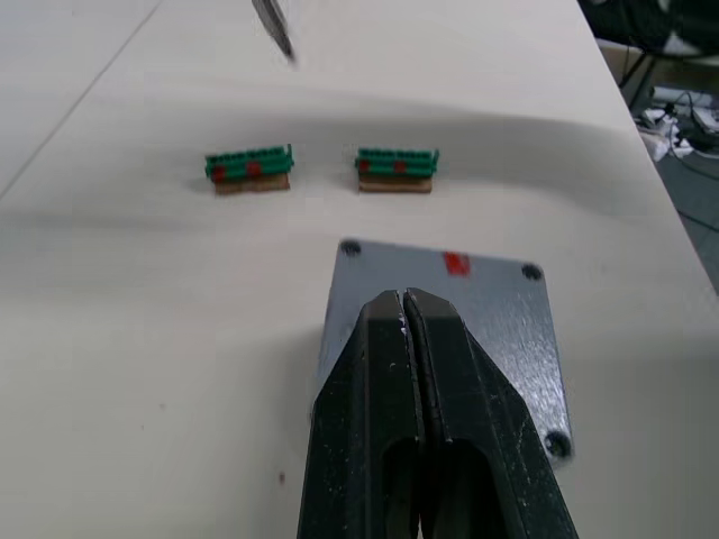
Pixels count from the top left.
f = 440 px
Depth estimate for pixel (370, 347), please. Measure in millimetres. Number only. 69
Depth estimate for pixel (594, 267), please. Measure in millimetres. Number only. 222
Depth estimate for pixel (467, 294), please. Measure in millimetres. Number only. 142
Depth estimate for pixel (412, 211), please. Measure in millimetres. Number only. 240
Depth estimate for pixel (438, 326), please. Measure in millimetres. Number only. 74
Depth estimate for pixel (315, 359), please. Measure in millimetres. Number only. 175
